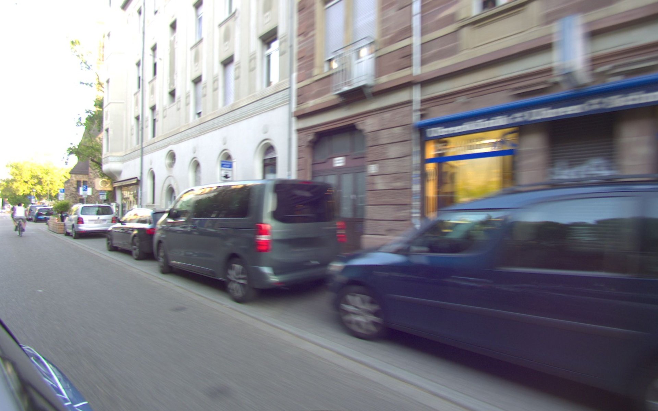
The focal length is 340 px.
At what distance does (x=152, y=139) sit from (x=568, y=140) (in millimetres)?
20631

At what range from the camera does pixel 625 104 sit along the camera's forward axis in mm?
4970

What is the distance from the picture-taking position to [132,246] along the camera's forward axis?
9.73 metres

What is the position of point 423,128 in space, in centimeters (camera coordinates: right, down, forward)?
(218, -162, 751)

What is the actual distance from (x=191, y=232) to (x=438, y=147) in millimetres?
5288

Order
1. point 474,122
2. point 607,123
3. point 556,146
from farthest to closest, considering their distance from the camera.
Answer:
point 474,122, point 556,146, point 607,123

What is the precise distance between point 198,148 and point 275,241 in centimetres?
1231

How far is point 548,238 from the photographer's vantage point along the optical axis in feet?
8.75

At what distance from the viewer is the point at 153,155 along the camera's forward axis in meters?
20.2

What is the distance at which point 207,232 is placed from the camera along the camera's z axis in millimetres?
5868

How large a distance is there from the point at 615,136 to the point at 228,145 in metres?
11.9

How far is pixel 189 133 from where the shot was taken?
54.1 ft

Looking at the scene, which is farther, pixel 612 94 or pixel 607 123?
pixel 607 123

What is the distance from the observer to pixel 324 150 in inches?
423

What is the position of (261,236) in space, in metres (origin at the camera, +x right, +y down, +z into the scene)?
(-0.88, 0.44, 4.80)

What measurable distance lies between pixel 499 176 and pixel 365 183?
3.07m

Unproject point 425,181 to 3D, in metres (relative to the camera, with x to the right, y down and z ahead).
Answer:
(2.21, -0.49, 7.44)

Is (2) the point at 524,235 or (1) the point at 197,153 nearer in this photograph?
(2) the point at 524,235

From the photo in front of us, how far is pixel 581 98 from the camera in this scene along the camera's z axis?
5357 millimetres

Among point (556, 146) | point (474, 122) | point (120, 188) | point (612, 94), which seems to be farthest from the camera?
point (120, 188)

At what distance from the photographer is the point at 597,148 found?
18.1ft

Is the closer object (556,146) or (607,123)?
(607,123)

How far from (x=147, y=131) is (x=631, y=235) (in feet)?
76.9
